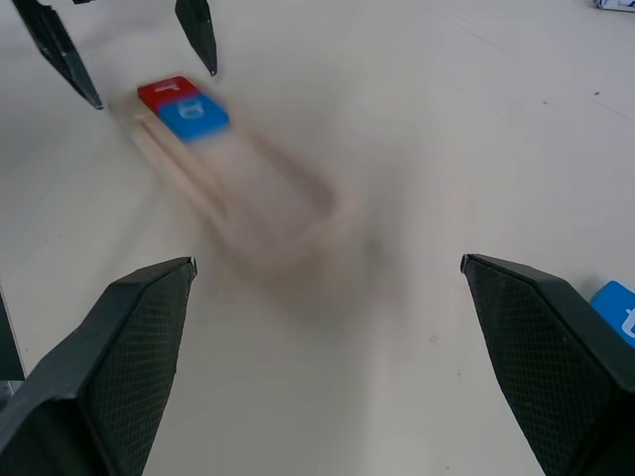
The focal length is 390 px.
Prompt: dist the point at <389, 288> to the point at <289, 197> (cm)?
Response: It comes to 7.2 cm.

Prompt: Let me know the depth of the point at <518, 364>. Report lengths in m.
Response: Maybe 0.076 m.

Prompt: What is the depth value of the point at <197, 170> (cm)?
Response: Looks like 21.8 cm.

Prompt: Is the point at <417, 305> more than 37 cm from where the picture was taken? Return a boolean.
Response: False

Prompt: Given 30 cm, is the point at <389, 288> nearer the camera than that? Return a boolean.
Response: True

